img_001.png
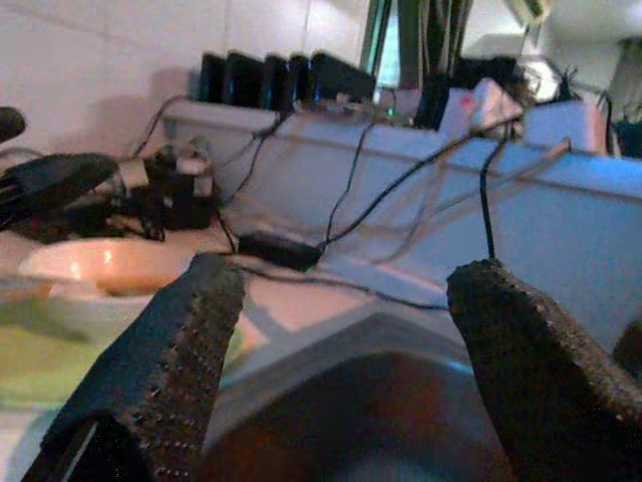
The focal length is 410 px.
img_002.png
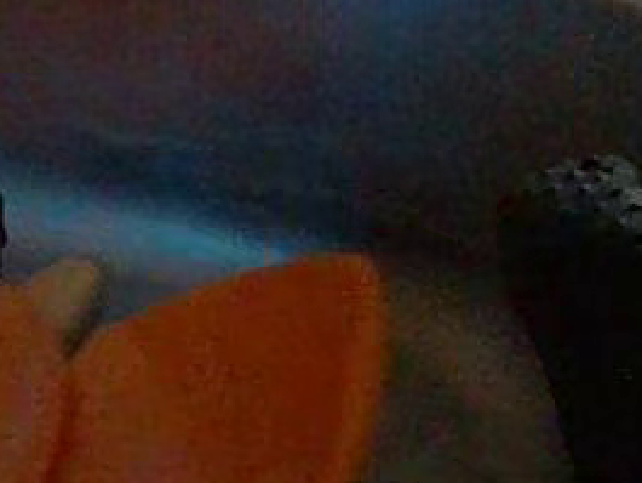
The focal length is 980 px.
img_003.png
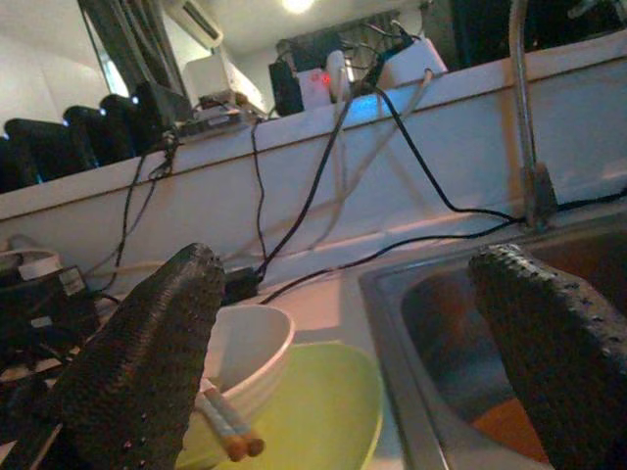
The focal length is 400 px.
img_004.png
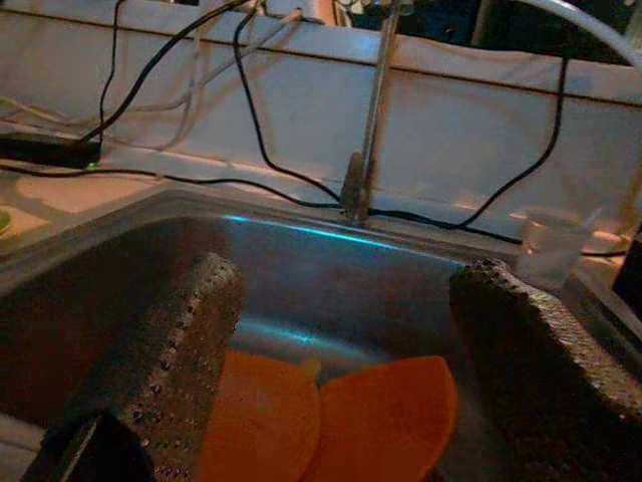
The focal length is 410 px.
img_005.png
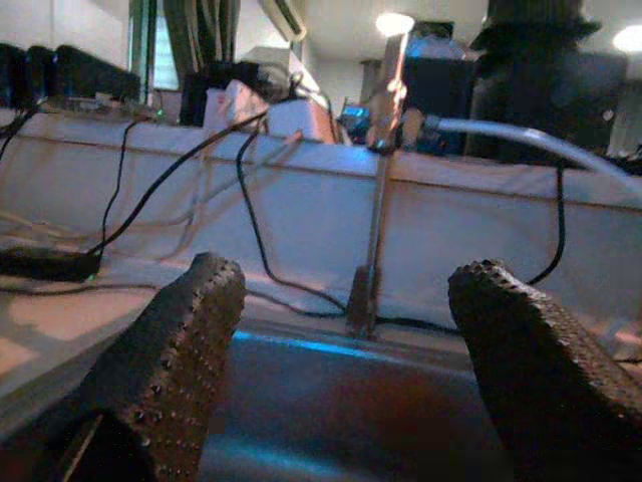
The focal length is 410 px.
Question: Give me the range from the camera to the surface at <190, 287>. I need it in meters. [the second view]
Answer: 0.43

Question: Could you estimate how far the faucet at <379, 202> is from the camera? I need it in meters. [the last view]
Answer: 0.48

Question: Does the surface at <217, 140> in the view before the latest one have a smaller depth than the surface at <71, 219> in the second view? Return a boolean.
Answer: false

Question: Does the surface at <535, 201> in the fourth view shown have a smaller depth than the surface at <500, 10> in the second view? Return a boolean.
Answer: false

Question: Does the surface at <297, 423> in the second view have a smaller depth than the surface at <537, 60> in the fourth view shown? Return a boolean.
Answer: true

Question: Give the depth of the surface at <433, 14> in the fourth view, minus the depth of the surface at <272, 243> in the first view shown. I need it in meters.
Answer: -0.10

